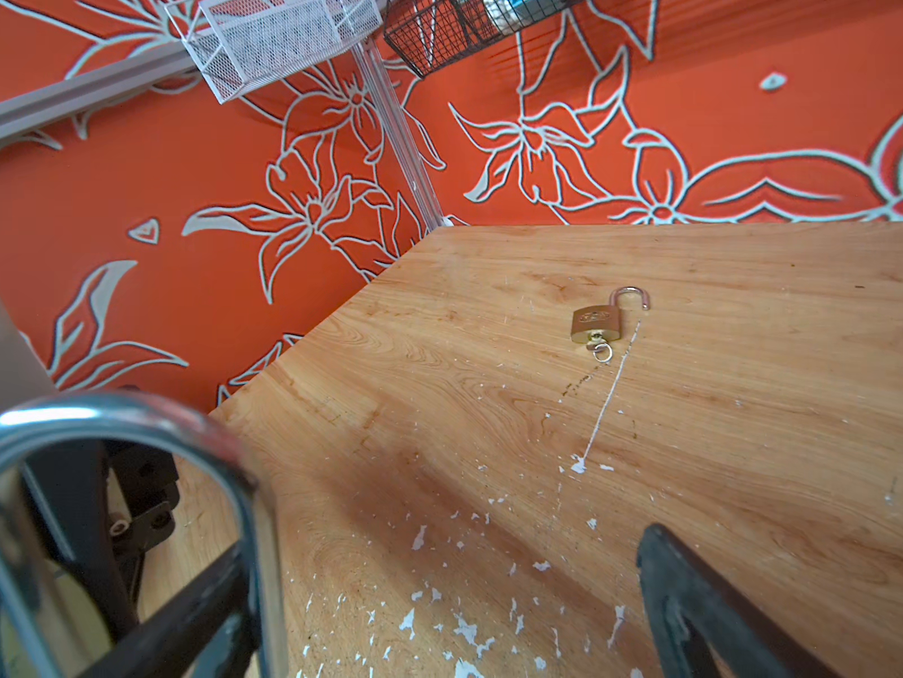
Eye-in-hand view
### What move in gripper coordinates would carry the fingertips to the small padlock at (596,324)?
15.1 cm to the right, 8.9 cm down, 29.4 cm forward.

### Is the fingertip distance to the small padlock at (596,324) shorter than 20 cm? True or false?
False.

